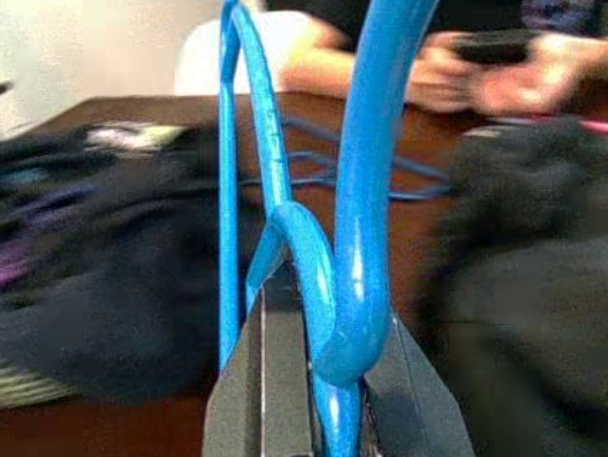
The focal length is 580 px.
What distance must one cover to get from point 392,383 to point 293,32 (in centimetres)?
84.2

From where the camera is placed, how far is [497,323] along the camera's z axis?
26.2 centimetres

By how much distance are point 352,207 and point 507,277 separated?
246mm

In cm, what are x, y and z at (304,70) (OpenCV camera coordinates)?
(-0.1, -21.8, 80.1)

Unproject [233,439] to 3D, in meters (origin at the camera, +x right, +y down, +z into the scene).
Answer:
(-0.008, 0.024, 0.069)

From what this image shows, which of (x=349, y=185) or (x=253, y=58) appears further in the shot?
(x=253, y=58)

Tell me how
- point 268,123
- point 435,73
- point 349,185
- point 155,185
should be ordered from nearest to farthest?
point 349,185, point 268,123, point 155,185, point 435,73

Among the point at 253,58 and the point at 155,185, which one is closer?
the point at 253,58

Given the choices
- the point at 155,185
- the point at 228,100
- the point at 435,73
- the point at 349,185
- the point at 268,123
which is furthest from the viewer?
the point at 435,73

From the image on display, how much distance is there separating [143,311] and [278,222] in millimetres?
240

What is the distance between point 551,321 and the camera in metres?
0.253

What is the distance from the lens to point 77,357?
0.290m

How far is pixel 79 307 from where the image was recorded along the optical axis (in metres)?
0.287

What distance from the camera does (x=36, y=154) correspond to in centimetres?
48.5

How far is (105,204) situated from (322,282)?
250 mm

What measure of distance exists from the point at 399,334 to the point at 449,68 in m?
0.550

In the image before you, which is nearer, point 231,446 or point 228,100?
point 231,446

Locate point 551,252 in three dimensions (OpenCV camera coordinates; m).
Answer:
(0.126, 0.012, 0.309)

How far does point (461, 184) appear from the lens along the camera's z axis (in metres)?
0.358

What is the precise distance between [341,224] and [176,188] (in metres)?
0.263

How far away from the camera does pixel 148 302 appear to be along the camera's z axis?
0.311 meters

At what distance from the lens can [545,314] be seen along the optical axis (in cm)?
25.7

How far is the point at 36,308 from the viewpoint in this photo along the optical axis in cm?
28.3
